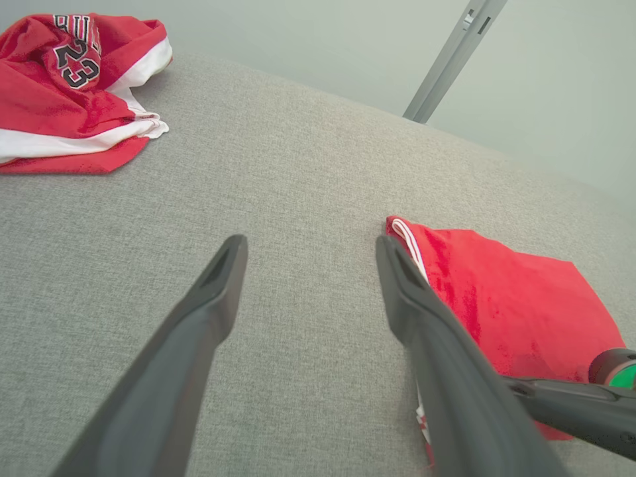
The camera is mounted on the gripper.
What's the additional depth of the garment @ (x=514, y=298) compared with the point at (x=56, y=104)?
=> 5 centimetres.
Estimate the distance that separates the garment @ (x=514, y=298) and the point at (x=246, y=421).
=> 23 centimetres.
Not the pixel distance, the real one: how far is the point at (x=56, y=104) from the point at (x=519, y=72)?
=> 90 centimetres.
